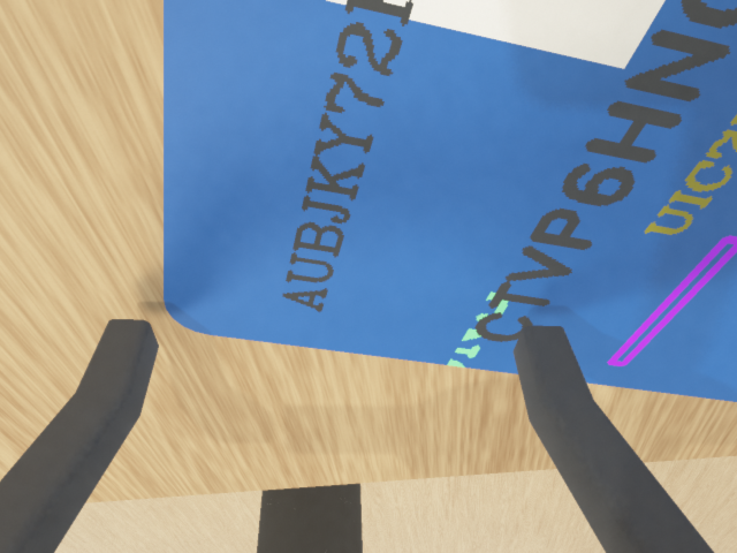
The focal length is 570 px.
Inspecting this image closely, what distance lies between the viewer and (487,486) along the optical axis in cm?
198.0

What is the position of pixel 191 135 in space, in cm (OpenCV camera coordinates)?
(-3.4, -2.7, 10.8)

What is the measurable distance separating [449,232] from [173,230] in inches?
2.40

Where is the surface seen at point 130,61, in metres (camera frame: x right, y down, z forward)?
(-0.041, -0.037, 0.097)

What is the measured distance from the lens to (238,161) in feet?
0.37

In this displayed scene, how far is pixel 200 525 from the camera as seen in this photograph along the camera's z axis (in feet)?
7.07

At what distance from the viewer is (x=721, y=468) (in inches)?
76.03

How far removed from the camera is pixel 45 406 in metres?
0.17

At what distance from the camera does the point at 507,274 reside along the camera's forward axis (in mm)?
138

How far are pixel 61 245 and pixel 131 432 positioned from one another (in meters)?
0.08

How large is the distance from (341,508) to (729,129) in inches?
17.20

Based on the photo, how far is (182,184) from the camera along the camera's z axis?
0.379 ft

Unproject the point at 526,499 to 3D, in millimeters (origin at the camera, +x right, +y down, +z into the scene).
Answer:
(561, 791, 2064)

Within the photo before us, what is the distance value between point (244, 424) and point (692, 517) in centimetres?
255.6

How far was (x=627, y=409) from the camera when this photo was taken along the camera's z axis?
0.607ft

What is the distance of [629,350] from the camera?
0.532 ft
